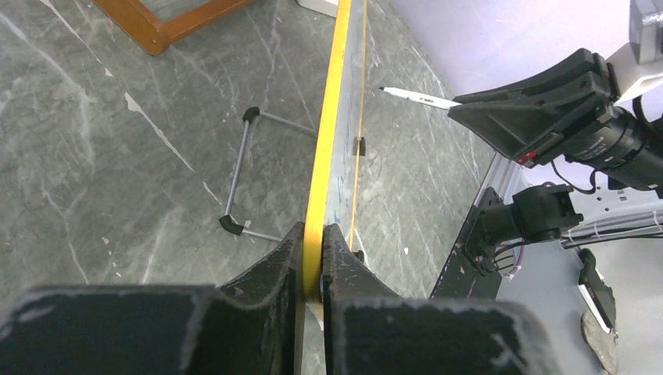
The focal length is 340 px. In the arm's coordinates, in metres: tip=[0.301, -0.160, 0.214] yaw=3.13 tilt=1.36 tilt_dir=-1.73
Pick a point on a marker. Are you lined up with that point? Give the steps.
Marker: at (420, 98)
Spot straight below the gripper: (193, 285)
Error right in the image ≈ 0.158 m
Error up in the image ≈ 0.188 m
Image right, in the arm's axes = (cos(yaw), sin(yaw)) = (cos(3.13), sin(3.13)) = (-1.000, 0.012)
Image up, in the arm's axes = (-sin(yaw), cos(yaw)) = (-0.012, -1.000)
Move = error right · image right + error up · image up = 0.158 · (-1.000, 0.012) + 0.188 · (-0.012, -1.000) = (-0.160, -0.186) m
New position = tip + move = (0.301, -0.160) + (-0.160, -0.186) = (0.141, -0.346) m
Length of the move = √((-0.160)² + (-0.186)²) = 0.245 m
Lined up (within 0.02 m)? 0.245 ≥ 0.02, so no
